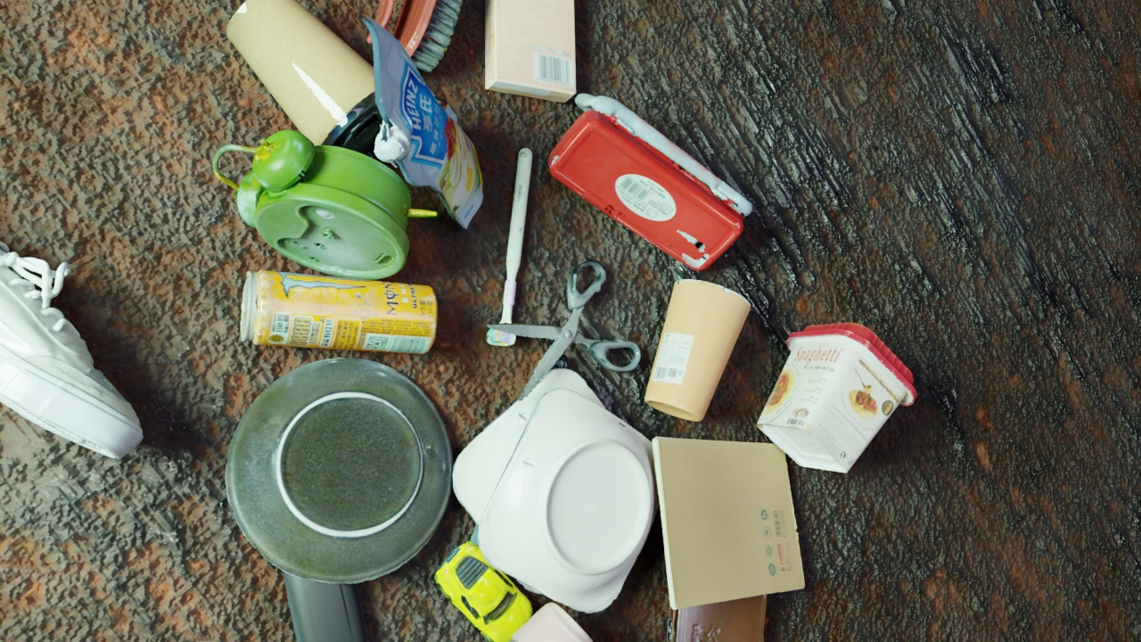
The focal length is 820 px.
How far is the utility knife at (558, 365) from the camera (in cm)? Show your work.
Opposite edges: (566, 356), (469, 541)
Physical span across the line of sight ~ 18.5 cm
Apparent span = sqrt((566 - 469)**2 + (541 - 356)**2) = 209 px
Distance from the camera = focal length * physical span / apparent span = 820 * 18.5 / 209 = 72.6 cm
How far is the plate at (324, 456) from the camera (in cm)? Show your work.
Opposite edges: (225, 465), (452, 465)
Physical span across the line of sight ~ 17.9 cm
Apparent span = 452 - 225 = 227 px
Distance from the camera = focal length * physical span / apparent span = 820 * 17.9 / 227 = 64.7 cm
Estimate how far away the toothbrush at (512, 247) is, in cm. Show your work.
Opposite edges: (532, 152), (498, 346)
Physical span across the line of sight ~ 18.1 cm
Apparent span = sqrt((532 - 498)**2 + (346 - 152)**2) = 197 px
Distance from the camera = focal length * physical span / apparent span = 820 * 18.1 / 197 = 75.3 cm
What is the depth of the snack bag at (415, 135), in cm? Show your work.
Opposite edges: (365, 18), (466, 228)
Physical span across the line of sight ~ 18.2 cm
Apparent span = sqrt((466 - 365)**2 + (228 - 18)**2) = 233 px
Distance from the camera = focal length * physical span / apparent span = 820 * 18.2 / 233 = 64.1 cm
